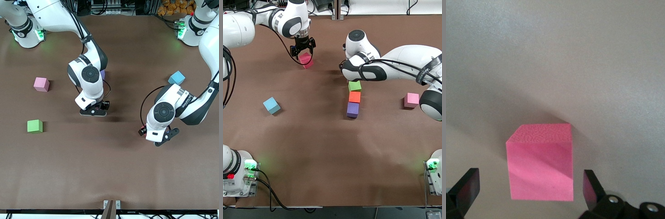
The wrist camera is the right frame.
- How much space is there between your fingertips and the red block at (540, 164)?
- 1.8cm away.
